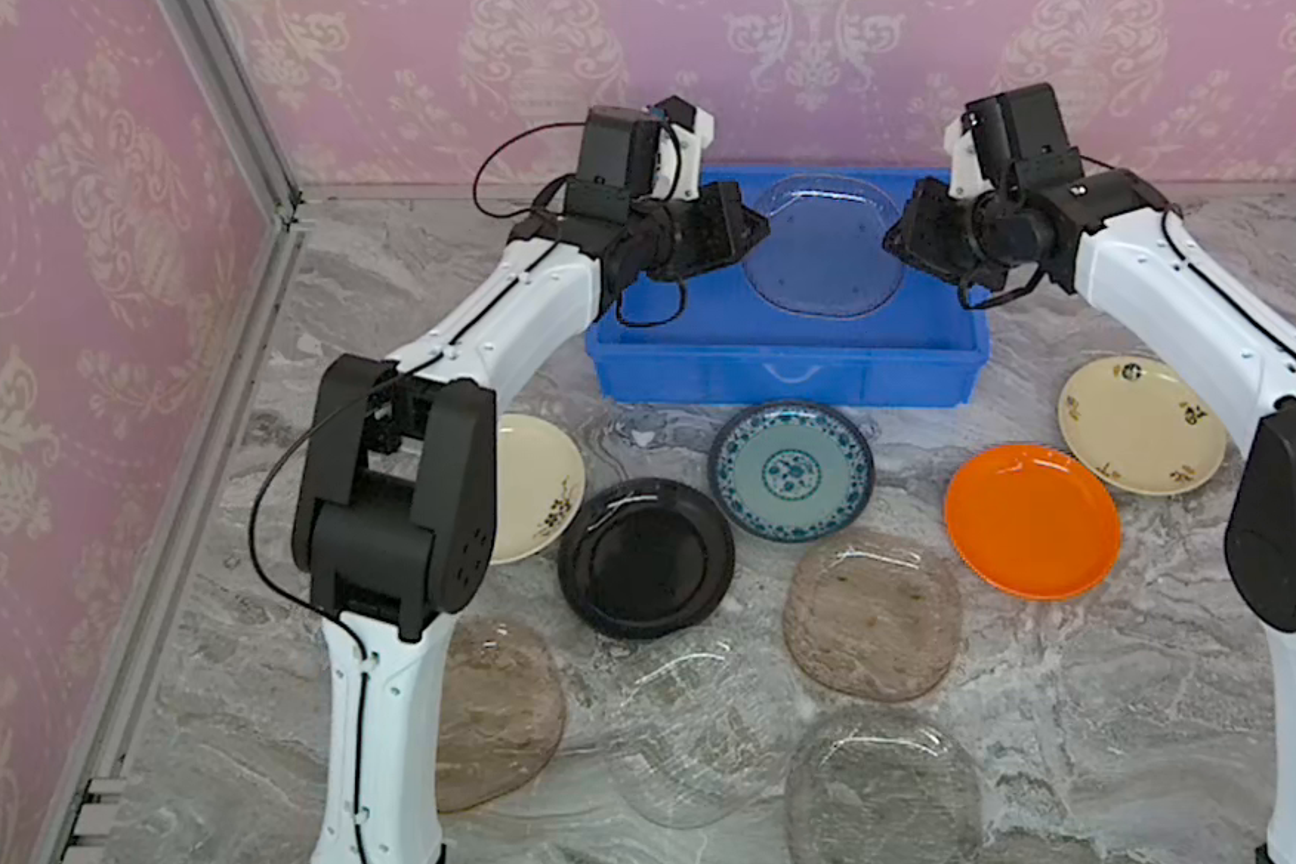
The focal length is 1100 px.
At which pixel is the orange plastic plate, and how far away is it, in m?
(1031, 521), 0.961 m
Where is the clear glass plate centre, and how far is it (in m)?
(699, 737), 0.862 m
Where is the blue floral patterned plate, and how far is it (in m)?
(798, 472), 1.006 m
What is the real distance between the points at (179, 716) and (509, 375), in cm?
47.6
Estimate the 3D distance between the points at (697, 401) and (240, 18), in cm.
59.9
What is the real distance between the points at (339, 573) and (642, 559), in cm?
64.3
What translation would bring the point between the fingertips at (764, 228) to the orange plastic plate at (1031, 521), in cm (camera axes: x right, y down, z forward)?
23.4, 25.8, -3.0
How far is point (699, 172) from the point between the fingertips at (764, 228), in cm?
10.5
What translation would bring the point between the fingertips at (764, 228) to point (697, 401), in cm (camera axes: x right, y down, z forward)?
-6.3, 16.2, 6.1
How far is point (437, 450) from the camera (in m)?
0.569
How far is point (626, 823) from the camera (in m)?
0.821
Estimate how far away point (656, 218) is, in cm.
86.5
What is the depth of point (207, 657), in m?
0.903
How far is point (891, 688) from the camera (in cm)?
88.3
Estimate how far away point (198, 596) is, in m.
0.944
